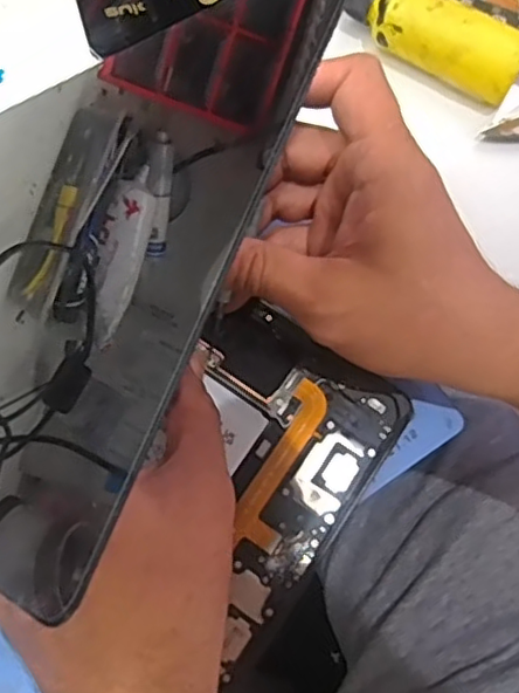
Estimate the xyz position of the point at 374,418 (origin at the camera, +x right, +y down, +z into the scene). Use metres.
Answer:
(0.051, 0.031, 0.312)

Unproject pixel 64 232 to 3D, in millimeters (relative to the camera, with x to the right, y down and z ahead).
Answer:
(-125, -74, 456)

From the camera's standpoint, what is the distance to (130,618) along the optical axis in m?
0.231

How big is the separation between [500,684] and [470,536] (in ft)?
0.282

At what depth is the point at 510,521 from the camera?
47.0cm

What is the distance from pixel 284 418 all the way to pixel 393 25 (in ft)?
0.675

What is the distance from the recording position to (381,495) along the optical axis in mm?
505

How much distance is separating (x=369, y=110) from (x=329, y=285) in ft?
0.221

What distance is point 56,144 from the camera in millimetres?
461

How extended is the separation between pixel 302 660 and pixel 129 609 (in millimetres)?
402

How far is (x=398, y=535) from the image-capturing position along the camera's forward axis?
1.630 ft

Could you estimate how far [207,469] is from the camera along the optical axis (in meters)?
0.272

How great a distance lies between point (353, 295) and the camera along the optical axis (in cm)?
26.1

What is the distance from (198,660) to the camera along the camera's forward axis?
0.240 metres

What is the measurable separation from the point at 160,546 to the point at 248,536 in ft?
0.221

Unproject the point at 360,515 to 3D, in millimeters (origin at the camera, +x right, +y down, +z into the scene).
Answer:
(73, 120, 511)

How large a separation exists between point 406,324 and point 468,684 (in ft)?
0.919

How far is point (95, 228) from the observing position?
1.627 ft
